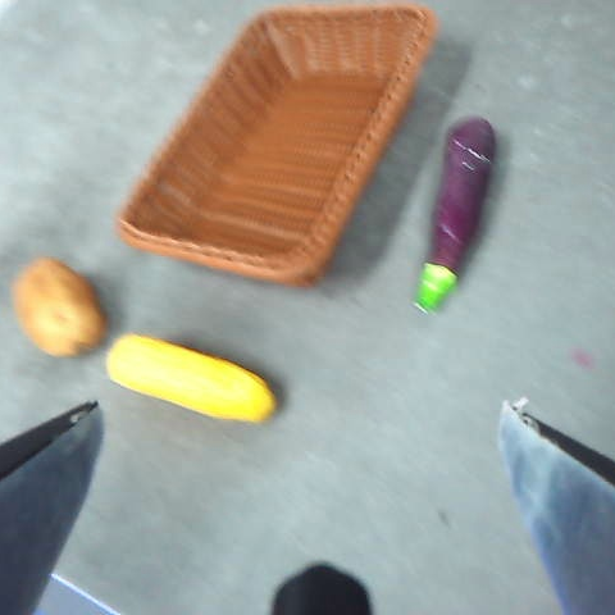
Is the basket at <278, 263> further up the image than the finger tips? yes
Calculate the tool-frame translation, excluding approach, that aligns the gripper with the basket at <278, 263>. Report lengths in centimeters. 2.4 to the left / 4.4 down
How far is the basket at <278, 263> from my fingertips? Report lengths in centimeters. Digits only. 27.0
